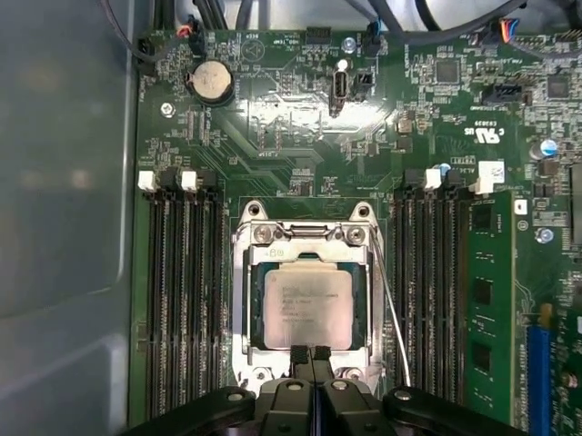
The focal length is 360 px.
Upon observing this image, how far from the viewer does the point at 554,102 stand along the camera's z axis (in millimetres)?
186

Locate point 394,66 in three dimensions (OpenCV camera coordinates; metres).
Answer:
(0.055, -0.082, 0.188)

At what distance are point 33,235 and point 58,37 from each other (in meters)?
0.072

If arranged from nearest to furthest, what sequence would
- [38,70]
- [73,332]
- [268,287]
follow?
[38,70]
[73,332]
[268,287]

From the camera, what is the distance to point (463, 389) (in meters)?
0.175

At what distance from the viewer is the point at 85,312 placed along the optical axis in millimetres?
148

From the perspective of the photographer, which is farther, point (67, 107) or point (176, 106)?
point (176, 106)

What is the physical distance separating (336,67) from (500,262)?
12.0cm

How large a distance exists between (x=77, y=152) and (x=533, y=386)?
9.24 inches

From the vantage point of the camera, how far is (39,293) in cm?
12.1

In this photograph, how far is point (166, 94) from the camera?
0.189m

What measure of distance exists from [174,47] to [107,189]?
8.4 centimetres

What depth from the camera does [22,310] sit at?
114mm

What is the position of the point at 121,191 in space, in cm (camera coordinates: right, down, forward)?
(-8.4, -1.5, 17.9)

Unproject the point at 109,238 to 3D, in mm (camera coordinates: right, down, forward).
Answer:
(-84, 8, 168)

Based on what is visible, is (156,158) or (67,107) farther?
(156,158)

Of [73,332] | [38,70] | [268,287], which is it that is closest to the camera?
[38,70]

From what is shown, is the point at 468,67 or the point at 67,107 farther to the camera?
the point at 468,67

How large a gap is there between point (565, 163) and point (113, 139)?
0.745ft

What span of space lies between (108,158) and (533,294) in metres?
0.219

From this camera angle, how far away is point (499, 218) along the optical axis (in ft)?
0.512

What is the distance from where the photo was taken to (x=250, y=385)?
17.1cm

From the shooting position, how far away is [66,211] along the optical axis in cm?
13.6
